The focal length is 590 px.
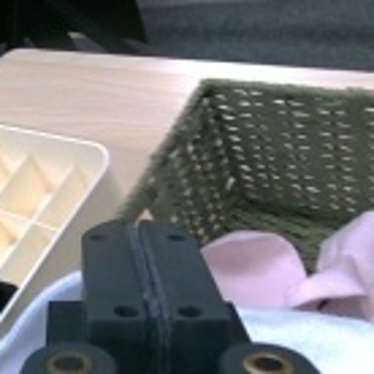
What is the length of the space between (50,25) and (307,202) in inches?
56.90

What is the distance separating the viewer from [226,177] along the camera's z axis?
439 millimetres

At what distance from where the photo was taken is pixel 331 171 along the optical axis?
15.82 inches

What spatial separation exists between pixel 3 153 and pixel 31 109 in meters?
0.119

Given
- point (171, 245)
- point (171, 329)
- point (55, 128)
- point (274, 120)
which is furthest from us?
point (55, 128)

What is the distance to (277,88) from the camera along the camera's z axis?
36.8 cm

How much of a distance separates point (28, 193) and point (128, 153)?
0.330ft

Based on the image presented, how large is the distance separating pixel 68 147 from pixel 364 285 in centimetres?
24.7

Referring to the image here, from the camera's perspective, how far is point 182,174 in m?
0.387

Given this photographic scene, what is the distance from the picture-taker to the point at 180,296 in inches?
3.43

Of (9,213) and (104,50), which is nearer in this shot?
(9,213)

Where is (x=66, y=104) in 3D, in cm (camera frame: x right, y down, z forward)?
(-13.1, -8.9, 63.2)

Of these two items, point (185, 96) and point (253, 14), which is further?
point (253, 14)

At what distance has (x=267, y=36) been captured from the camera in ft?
5.438

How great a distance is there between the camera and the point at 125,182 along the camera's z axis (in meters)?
0.528

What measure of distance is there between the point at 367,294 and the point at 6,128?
32.8cm

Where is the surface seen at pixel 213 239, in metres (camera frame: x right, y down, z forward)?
(0.017, 0.039, 0.443)

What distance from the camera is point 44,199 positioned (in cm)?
53.3

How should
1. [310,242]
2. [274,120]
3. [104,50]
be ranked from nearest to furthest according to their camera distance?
[274,120], [310,242], [104,50]

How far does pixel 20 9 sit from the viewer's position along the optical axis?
1642 mm

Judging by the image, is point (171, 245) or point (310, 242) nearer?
point (171, 245)

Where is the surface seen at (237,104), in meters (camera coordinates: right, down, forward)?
(0.030, -0.052, 0.394)
